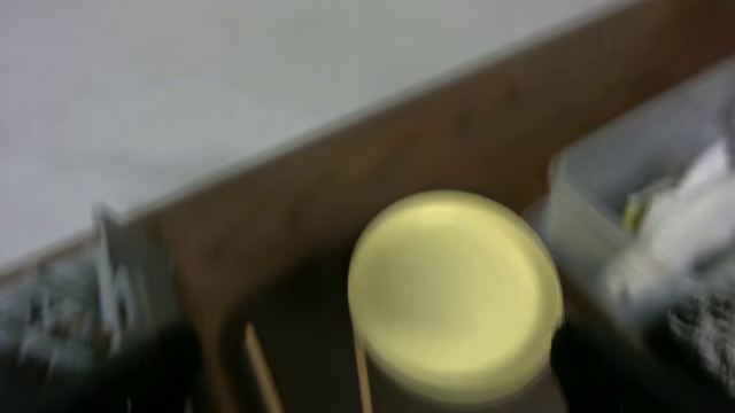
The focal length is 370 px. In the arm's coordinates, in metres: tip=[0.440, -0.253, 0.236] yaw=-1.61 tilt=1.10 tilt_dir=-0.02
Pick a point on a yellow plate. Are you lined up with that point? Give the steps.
Yellow plate: at (455, 291)
Going straight down, the gripper lands: below the picture
Offset right in the picture ≈ 0.069 m
Offset up in the picture ≈ 0.114 m
Picture right, in the arm's axes = (cos(yaw), sin(yaw)) = (cos(-1.61), sin(-1.61)) = (-0.039, -0.999)
Picture up, in the arm's axes = (-sin(yaw), cos(yaw)) = (0.999, -0.039)
Move = offset right × picture right + offset up × picture up = 0.069 × (-0.039, -0.999) + 0.114 × (0.999, -0.039) = (0.111, -0.073) m
New position = tip + move = (0.440, -0.253) + (0.111, -0.073) = (0.551, -0.326) m
Distance to move = √(0.111² + (-0.073)²) = 0.133 m
Lined up (within 0.02 m)? 0.133 ≥ 0.02, so no
